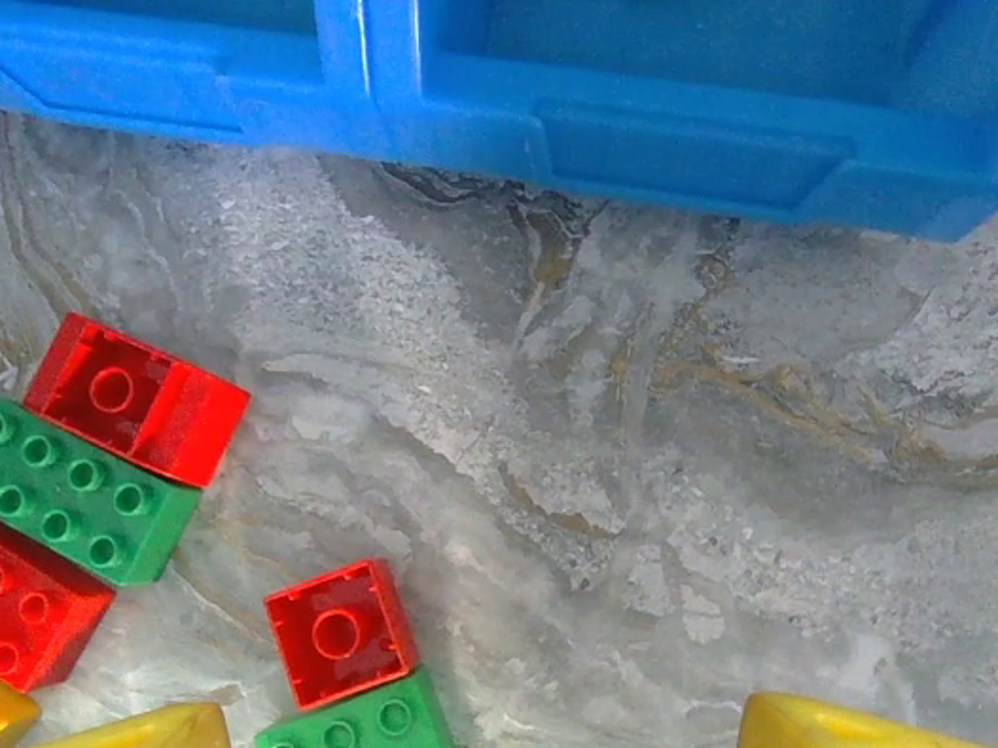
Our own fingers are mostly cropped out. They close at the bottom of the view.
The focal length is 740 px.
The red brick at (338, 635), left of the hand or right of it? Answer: left
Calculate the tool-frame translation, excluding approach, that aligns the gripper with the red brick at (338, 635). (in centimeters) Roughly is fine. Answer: 4 centimeters to the left / 6 centimeters down
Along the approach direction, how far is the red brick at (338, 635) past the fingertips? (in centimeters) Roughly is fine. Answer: 9 centimeters
